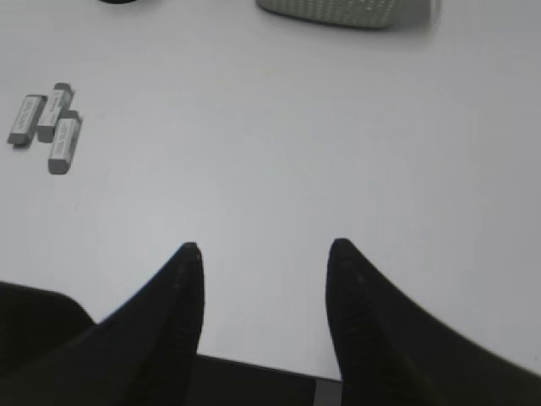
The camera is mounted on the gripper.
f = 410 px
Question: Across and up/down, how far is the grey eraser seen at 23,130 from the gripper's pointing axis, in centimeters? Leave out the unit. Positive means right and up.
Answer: -21.8, -3.8

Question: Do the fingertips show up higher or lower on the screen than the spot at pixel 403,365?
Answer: higher

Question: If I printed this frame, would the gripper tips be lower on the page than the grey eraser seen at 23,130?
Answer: yes

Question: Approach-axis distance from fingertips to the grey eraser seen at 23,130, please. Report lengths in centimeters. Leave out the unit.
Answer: 27.5

